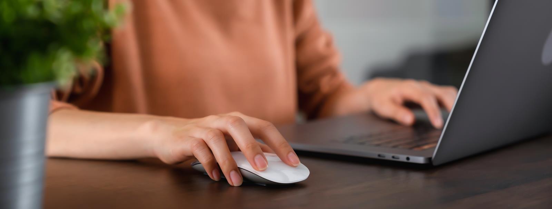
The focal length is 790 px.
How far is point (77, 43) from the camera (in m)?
0.54
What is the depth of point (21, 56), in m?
0.53
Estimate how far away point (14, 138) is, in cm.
55.8
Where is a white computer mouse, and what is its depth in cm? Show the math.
Location: (269, 173)
Edges: (191, 163), (307, 175)
Span in the image = √((307 − 191)² + (175 − 163)²) = 117 px
Actual span ≈ 10.7 cm
Depth = focal length × actual span / span in the image = 790 × 10.7 / 117 = 72.2 cm
